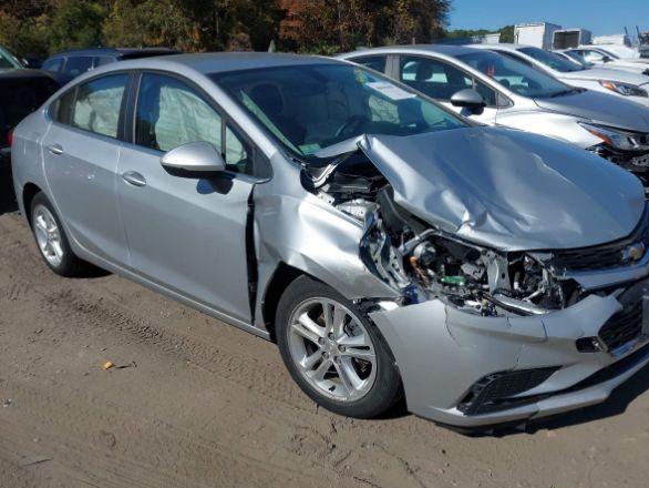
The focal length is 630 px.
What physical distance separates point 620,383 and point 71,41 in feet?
86.8

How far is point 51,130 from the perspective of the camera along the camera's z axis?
4807 mm

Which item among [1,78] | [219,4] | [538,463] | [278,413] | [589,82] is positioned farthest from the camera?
[219,4]

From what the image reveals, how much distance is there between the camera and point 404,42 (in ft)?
78.8

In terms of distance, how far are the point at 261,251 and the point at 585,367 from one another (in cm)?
160

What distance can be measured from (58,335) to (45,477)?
1.53 m

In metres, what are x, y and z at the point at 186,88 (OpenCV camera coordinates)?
(-0.82, -0.92, 3.78)

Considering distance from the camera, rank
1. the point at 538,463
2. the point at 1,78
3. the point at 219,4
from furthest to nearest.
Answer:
1. the point at 219,4
2. the point at 1,78
3. the point at 538,463

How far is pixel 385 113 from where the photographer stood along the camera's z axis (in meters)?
4.03

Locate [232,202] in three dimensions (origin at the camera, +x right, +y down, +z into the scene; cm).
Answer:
(-48, -22, 333)

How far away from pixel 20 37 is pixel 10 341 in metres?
25.2

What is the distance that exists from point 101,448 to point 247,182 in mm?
1486

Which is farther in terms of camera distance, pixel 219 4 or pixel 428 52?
pixel 219 4

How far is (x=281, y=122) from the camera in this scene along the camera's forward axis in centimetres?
352

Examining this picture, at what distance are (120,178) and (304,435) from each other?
199 cm

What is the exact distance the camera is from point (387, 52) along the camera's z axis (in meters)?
7.70

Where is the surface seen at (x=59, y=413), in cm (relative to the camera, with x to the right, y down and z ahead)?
(-140, 89, 337)

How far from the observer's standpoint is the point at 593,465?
2.73 m

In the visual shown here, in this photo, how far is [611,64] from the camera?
17190 millimetres

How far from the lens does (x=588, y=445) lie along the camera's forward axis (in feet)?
9.35

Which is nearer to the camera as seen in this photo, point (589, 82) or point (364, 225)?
point (364, 225)

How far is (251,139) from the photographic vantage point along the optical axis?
335cm

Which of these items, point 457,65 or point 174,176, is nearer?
point 174,176
